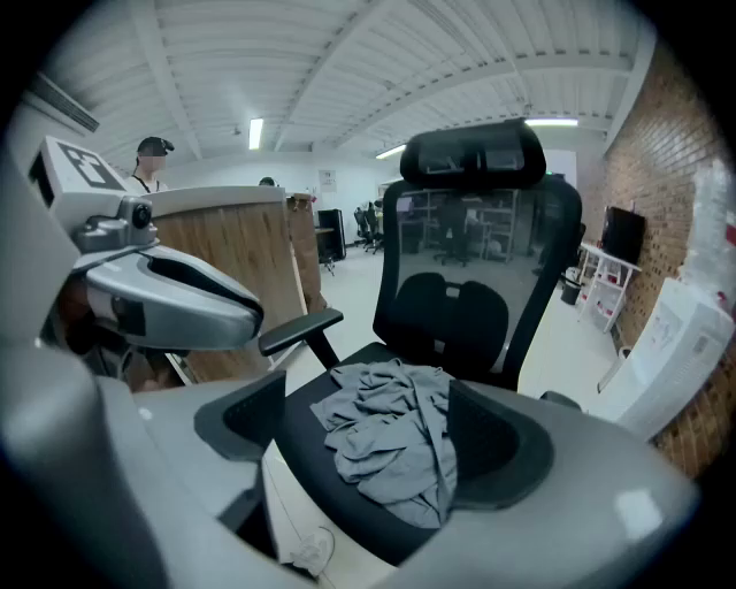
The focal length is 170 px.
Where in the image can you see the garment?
(391,443)

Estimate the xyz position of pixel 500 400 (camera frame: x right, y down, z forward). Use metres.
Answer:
(0.045, 0.038, 0.044)

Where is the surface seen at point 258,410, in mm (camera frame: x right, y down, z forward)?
(-45, 51, 56)

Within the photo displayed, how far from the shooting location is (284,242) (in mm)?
1064

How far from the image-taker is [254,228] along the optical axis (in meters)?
0.833

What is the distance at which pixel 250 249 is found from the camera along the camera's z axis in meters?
0.820

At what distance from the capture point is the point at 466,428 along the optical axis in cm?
5.3

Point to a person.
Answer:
[151, 162]

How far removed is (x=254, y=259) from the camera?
85.4 centimetres

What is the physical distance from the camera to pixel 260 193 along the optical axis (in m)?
0.831

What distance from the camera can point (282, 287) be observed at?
1.066 meters

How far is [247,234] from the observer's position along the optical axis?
0.797 metres
